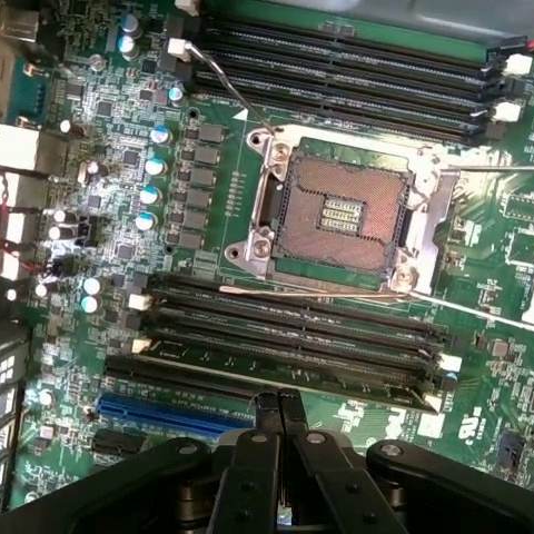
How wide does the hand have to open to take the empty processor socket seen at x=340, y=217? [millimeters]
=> Approximately 58 millimeters.
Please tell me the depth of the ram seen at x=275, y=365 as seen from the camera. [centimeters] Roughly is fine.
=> I'd estimate 21 centimeters.
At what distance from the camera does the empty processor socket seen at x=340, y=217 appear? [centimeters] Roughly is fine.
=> I'd estimate 21 centimeters.
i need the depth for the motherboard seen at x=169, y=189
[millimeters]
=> About 214 millimeters from the camera.
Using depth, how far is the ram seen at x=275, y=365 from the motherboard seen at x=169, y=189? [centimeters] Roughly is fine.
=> That's roughly 10 centimeters.
